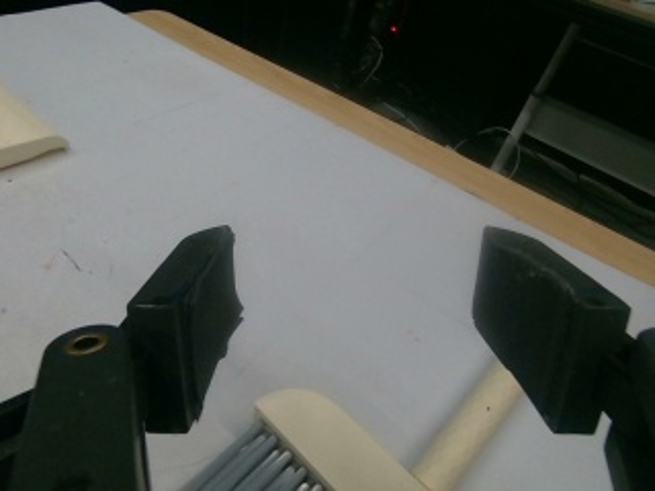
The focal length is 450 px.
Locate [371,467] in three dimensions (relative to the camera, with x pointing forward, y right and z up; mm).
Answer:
(197, 19, -99)

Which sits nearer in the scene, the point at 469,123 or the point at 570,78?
the point at 570,78

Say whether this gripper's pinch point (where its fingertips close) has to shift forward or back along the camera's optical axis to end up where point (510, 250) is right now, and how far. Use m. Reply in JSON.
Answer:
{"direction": "back", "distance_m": 0.024}

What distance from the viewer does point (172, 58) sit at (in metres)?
0.506

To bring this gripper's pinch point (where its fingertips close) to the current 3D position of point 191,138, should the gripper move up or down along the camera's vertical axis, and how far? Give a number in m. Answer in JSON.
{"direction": "up", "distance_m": 0.103}

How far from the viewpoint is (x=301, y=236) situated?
0.331m

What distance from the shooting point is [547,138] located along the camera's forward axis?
1567mm

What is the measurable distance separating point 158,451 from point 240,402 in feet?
0.146

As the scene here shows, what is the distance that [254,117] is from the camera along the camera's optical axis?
0.443 metres

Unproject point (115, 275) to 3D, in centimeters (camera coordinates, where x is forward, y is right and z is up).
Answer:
(27.3, -13.1, -1.8)

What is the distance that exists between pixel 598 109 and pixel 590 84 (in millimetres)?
85

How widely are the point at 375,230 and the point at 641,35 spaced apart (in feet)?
2.893

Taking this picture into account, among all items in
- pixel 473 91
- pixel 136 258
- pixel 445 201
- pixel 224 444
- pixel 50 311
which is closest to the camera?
pixel 224 444

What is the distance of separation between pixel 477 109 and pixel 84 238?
1.711m

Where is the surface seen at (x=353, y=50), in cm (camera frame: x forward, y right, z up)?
(184.5, 10.6, 81.2)

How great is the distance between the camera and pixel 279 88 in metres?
0.536

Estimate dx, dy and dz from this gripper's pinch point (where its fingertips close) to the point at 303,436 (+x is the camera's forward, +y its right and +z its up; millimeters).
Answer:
(89, -18, -80)

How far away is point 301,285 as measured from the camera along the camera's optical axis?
0.297 metres

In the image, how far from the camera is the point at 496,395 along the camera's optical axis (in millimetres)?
263

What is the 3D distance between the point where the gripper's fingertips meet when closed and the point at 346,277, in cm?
19.8

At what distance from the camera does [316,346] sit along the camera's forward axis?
264 mm

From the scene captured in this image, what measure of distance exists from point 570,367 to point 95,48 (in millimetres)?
566

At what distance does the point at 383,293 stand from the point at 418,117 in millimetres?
1796

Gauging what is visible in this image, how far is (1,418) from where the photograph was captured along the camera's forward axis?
5.8cm

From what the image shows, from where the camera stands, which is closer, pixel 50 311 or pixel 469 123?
pixel 50 311

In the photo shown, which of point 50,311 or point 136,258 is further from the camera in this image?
point 136,258

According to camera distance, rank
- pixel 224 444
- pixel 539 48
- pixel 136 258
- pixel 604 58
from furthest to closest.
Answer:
pixel 539 48 → pixel 604 58 → pixel 136 258 → pixel 224 444
